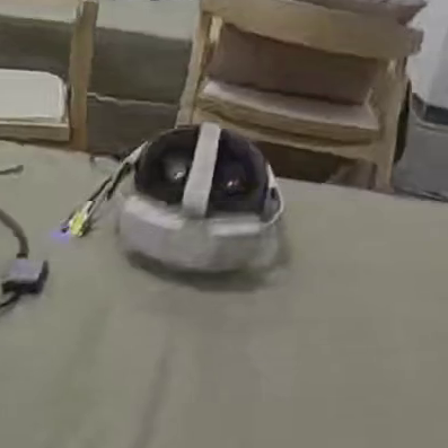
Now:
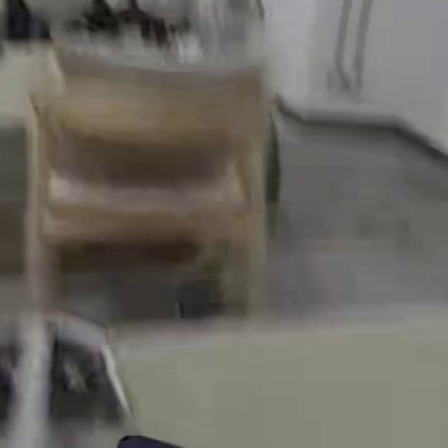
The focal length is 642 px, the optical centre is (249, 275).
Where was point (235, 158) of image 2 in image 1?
[376, 92]
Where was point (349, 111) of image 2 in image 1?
out of view
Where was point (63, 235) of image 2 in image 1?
hidden
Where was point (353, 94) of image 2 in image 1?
out of view
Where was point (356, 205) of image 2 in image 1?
out of view
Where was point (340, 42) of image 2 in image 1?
out of view
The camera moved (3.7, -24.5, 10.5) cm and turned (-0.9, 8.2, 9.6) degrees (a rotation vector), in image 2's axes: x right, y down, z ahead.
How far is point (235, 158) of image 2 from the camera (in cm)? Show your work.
In image 1: (376, 92)
Lens distortion: too large to triangulate
Depth by eye ≈ 150.6 cm
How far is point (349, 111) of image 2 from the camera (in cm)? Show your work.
In image 1: out of view, so can't triangulate
Depth by eye ≈ 367.8 cm
